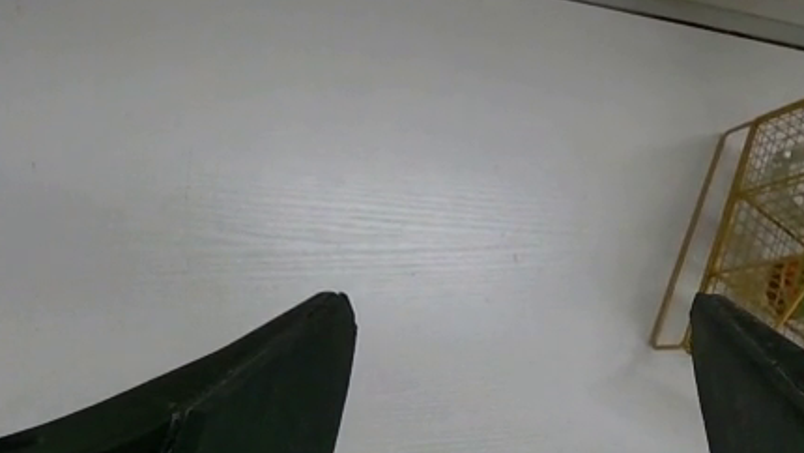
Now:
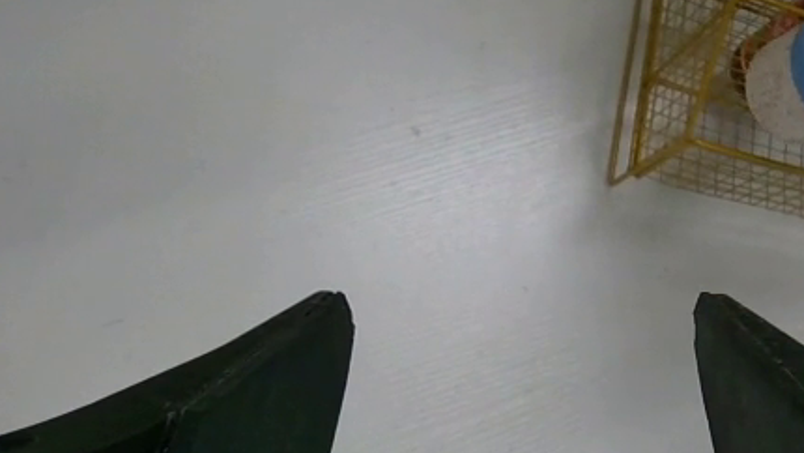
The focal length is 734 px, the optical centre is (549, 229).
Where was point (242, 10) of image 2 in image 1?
[399, 110]
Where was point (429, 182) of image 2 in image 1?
[514, 309]
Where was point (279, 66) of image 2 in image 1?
[417, 170]
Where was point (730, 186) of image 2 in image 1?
hidden
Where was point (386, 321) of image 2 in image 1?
[451, 428]
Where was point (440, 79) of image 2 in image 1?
[542, 219]
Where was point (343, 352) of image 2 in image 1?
on the gripper
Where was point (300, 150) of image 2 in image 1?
[416, 252]
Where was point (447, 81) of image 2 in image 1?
[547, 223]
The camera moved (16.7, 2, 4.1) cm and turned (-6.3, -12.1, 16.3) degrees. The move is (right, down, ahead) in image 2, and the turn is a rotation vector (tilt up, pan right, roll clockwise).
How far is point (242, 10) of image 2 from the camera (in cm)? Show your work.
Match in image 1: (399, 110)
Lens distortion: small
Without the rotation = (399, 110) rotated by (6.3, 12.1, -16.3) degrees = (514, 56)
Disparity in x = 514 - 242 = 272 px
Pixels from centre = 514 - 549 = -35 px
Depth = (focal length * move right - pixels from centre * move ahead) / disparity = (734 * 16.7 - (-35) * 4.1) / 272 = (12257.8 - (-143.5)) / 272 = 12401.3 / 272 = 45.6 cm
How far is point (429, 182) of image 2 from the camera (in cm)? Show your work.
Match in image 1: (514, 309)
Lens distortion: small
Without the rotation = (514, 309) rotated by (6.3, 12.1, -16.3) degrees = (681, 214)
Disparity in x = 681 - 429 = 252 px
Pixels from centre = 681 - 549 = 132 px
Depth = (focal length * move right - pixels from centre * move ahead) / disparity = (734 * 16.7 - 132 * 4.1) / 252 = (12257.8 - 541.2) / 252 = 11716.6 / 252 = 46.5 cm
